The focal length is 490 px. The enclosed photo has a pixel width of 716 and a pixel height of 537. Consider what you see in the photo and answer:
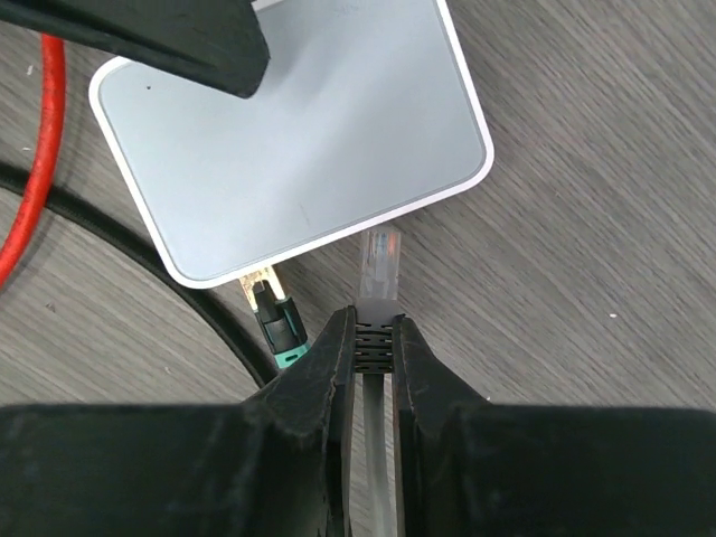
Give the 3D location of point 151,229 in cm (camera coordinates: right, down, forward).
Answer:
(-6.1, -1.2, 14.8)

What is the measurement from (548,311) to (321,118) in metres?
0.111

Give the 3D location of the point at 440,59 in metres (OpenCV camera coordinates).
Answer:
(0.024, -0.060, 0.137)

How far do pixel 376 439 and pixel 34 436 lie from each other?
0.349 feet

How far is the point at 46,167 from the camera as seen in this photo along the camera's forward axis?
155mm

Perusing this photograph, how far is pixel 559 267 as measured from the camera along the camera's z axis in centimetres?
17.7

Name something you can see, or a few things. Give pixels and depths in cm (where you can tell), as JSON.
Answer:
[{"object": "teal boot", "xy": [275, 320], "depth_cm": 16.2}, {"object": "grey cable", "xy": [375, 323]}]

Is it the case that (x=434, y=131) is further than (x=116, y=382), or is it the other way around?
(x=116, y=382)

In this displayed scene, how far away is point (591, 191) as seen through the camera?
0.559 feet

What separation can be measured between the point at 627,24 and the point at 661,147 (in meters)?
0.044

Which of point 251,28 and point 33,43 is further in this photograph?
point 33,43

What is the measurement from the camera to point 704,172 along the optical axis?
0.169m

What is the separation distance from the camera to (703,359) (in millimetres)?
187

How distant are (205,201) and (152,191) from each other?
16 millimetres

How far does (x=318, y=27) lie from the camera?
5.29 inches

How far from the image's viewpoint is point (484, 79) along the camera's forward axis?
16.1 cm

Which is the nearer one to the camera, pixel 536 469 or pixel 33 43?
pixel 536 469

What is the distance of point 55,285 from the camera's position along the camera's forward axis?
17.6 cm
